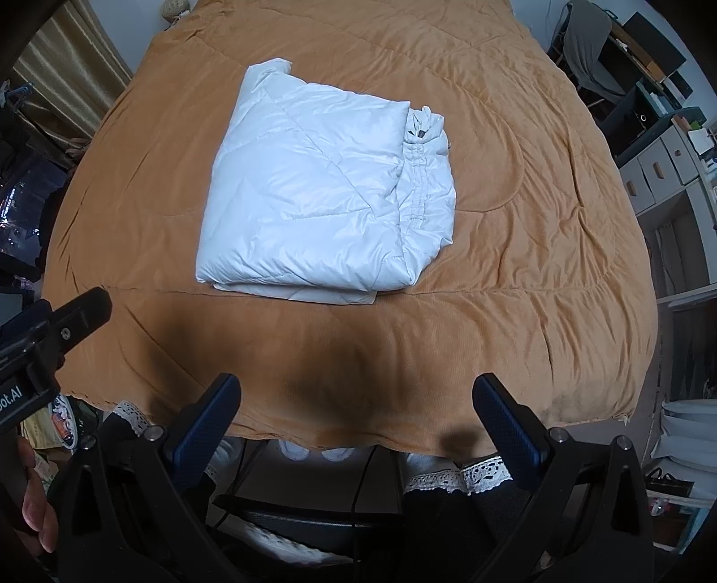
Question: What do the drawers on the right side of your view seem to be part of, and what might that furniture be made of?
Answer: They seem to be part of a white desk or cabinet, probably made of painted or laminated wood.

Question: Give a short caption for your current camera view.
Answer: Folded white puffy garment on a bed

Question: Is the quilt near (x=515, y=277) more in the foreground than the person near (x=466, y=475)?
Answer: No.

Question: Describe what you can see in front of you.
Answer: A folded white puffy garment lies on a bed with a tan-orange cover, with dark gripper jaws in the foreground, someone's legs below, and furniture around the edges of the room.

